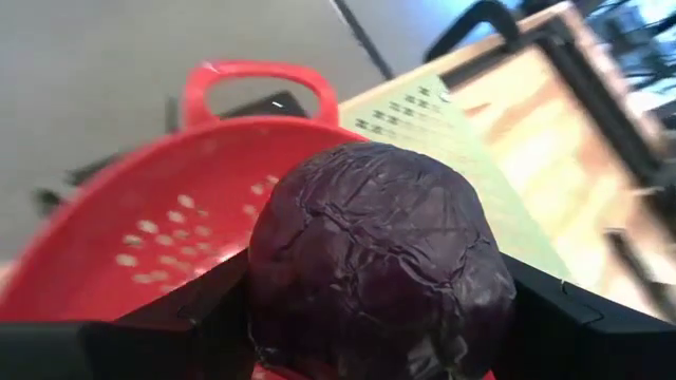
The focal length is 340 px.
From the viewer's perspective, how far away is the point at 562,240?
0.463m

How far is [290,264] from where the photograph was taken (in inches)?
2.68

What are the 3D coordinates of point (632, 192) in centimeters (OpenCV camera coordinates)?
(48.6, -0.2, 56.2)

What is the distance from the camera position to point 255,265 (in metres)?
0.075

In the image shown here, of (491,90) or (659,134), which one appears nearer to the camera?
(491,90)

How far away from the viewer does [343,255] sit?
0.065m

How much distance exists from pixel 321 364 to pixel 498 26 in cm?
59.6

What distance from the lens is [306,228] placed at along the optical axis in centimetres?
6.9

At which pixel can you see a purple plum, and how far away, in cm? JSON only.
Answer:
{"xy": [375, 265], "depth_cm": 6.3}

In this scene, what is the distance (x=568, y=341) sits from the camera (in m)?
0.060

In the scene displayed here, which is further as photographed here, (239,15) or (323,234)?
(239,15)

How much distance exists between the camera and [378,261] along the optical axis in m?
0.063

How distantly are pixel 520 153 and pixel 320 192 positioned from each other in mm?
490

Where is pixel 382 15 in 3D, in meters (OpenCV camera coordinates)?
(0.222, -0.929, 1.769)

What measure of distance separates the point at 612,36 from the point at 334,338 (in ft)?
9.304

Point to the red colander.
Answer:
(128, 243)

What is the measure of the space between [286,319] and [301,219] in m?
0.020

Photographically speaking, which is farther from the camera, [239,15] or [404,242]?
[239,15]

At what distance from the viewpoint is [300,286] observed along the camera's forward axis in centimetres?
6.7
